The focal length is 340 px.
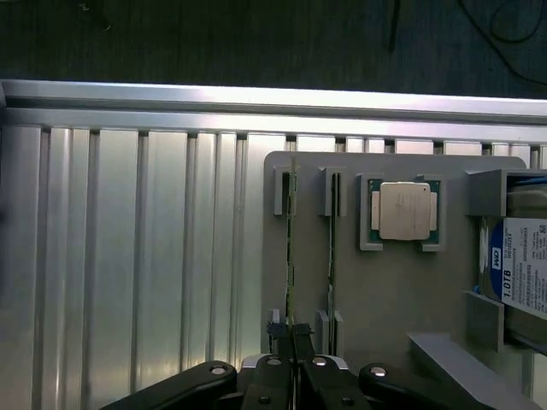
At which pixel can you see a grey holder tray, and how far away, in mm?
[385, 291], 262 mm

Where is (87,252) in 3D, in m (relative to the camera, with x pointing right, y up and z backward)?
(-0.150, -0.035, -0.270)

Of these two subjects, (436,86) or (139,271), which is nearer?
(139,271)

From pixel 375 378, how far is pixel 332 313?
154 millimetres

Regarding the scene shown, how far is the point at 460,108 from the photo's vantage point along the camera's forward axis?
0.891ft

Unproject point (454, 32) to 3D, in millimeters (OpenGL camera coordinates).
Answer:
(623, 605, -1141)

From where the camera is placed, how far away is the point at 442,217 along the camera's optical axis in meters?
0.25

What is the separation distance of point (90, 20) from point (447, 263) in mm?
1321

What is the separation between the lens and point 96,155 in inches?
10.74

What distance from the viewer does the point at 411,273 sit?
0.859 feet

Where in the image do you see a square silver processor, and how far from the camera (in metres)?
[403,211], 0.249 metres

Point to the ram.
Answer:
(291, 240)

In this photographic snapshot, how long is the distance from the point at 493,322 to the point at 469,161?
122 mm

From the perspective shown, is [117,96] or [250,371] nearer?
[250,371]

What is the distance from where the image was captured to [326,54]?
1124 mm

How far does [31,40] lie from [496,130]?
1.39 metres

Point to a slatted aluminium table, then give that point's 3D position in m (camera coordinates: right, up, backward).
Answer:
[129,257], at (-0.115, -0.039, -0.270)

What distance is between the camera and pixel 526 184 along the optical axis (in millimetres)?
218

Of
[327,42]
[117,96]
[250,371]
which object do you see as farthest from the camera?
[327,42]

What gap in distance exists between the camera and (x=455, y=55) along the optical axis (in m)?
1.14

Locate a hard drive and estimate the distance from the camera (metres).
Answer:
[523,277], 0.211 metres

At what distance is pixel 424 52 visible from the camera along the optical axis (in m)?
1.14
